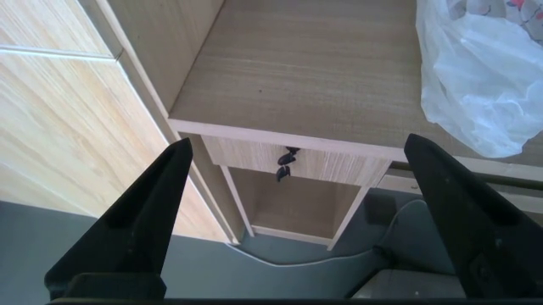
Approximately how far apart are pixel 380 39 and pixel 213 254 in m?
0.82

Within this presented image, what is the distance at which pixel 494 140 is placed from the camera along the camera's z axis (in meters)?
0.30

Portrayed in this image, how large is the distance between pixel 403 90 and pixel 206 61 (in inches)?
11.58

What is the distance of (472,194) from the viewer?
0.294ft

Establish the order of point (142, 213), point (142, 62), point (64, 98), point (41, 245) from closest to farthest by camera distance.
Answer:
point (142, 213) < point (142, 62) < point (64, 98) < point (41, 245)

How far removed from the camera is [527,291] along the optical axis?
0.07 metres

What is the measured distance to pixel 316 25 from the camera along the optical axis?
472mm

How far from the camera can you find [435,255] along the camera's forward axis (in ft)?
3.01

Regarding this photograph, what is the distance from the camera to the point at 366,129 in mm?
357

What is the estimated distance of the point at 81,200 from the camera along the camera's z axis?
0.74 metres

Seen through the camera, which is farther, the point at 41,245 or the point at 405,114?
the point at 41,245

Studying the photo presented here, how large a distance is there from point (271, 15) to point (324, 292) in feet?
2.65

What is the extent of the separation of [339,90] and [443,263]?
823mm

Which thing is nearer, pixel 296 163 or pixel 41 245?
pixel 296 163

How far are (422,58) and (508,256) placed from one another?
388 millimetres

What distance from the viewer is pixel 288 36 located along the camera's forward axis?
1.499 feet

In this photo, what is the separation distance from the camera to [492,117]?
29.0 centimetres

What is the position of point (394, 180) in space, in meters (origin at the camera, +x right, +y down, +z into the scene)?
(0.198, 0.036, 0.446)

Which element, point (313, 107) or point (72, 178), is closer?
point (313, 107)

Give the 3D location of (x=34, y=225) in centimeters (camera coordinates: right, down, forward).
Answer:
(-89.6, 25.4, 104.8)

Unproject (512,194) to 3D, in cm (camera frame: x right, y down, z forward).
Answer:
(36.0, 5.3, 41.1)

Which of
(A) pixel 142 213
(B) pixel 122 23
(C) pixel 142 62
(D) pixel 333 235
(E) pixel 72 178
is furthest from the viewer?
(D) pixel 333 235

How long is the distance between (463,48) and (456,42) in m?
0.01
